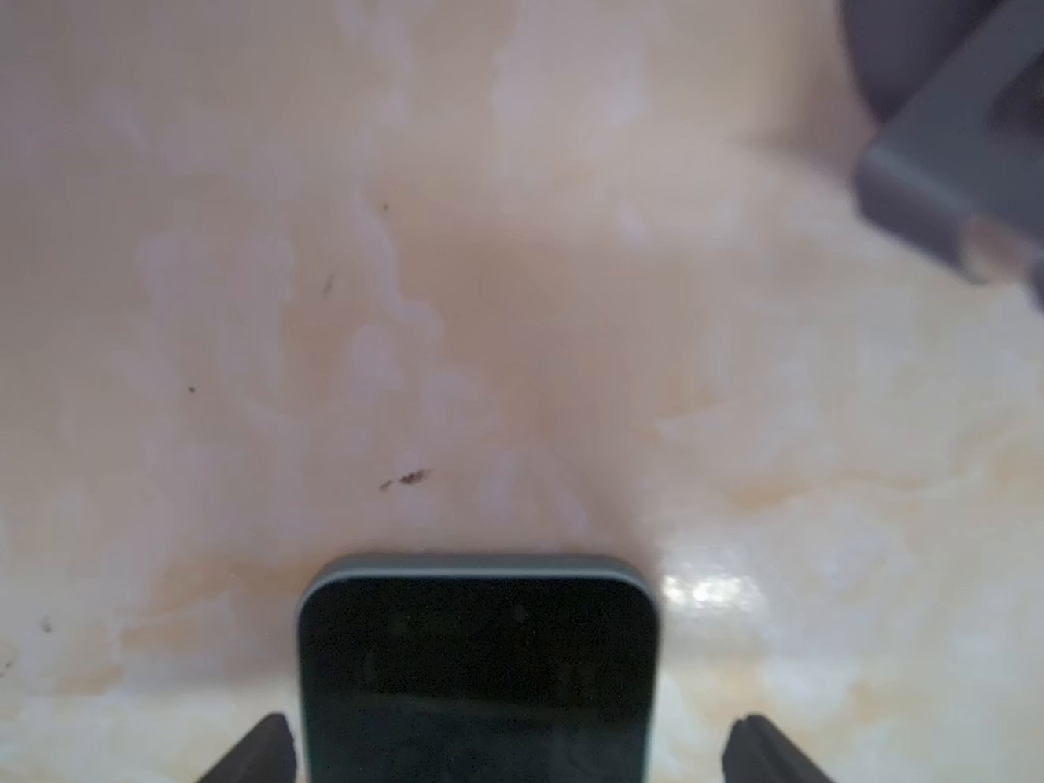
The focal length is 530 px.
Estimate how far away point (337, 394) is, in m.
0.099
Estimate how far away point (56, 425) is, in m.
0.098
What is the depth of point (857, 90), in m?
0.092
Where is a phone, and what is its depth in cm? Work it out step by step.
Position in the image: (474, 666)
Edges: (305, 736), (648, 736)
Apparent size = 648 - 305 = 343 px
Real size: about 7.0 cm
Depth = focal length * real size / apparent size = 530 * 7.0 / 343 = 10.8 cm
